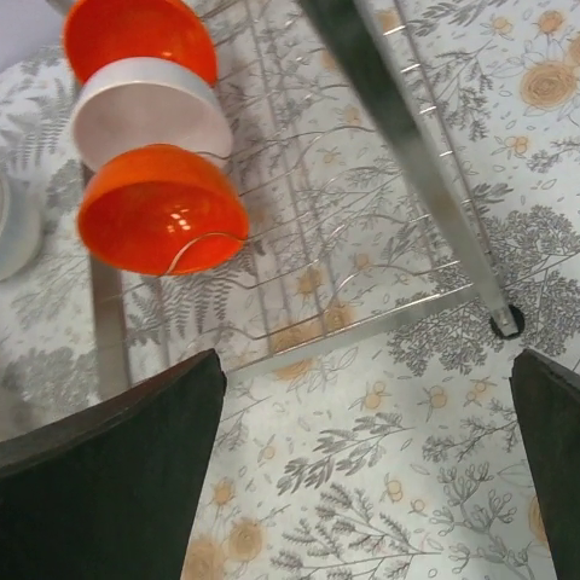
With respect to the white bowl at pixel (148, 103), what is the relative position of the orange-red bowl at pixel (162, 204) along the camera's left/right, up/down and forward/back axes?
[1] 1.4 cm to the right; 7.3 cm down; 0.7 cm back
[2] 1.4 cm to the right; 7.3 cm up; 0.7 cm back
[1]

Is the orange-red bowl at pixel (162, 204) too wide to go between the gripper's fingers at their full opening of 15 cm?
[1] No
[2] Yes
[1]

